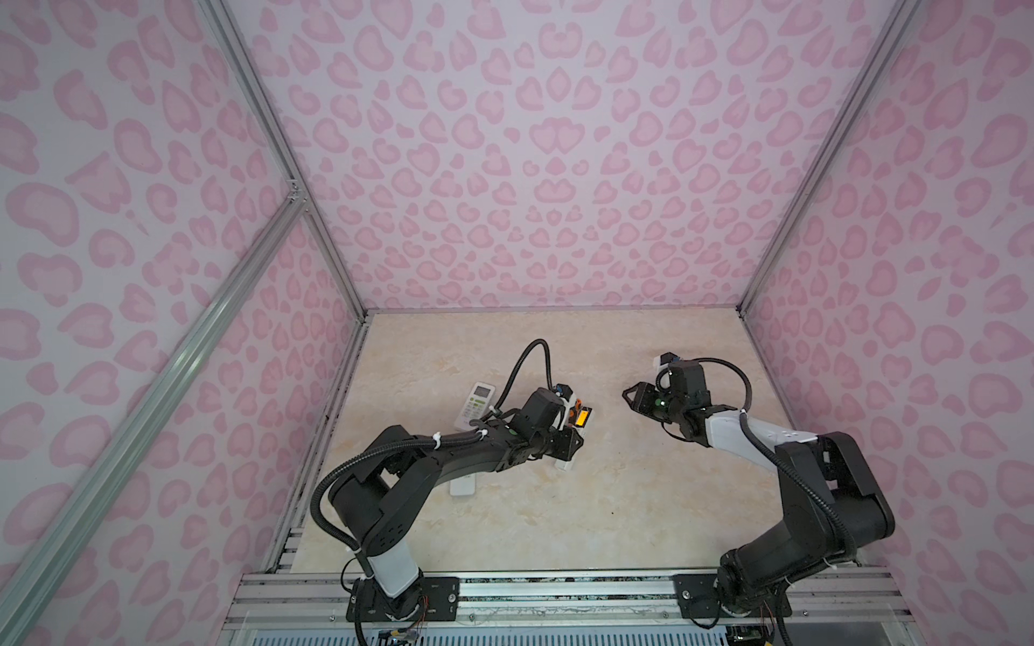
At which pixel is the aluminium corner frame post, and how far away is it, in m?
(226, 34), 0.704 m
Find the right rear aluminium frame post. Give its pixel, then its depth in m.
(889, 36), 0.727 m
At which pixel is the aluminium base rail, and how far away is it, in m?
(863, 596), 0.764 m
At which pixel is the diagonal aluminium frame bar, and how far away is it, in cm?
(130, 433), 53.5 cm
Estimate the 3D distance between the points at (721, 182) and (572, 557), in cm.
90.8
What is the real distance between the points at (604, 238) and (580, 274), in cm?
13.2
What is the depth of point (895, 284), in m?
0.77
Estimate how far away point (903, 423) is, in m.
0.76
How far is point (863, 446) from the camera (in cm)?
84.2
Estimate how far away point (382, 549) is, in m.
0.48
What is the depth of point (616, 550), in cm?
80.9
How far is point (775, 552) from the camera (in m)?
0.56
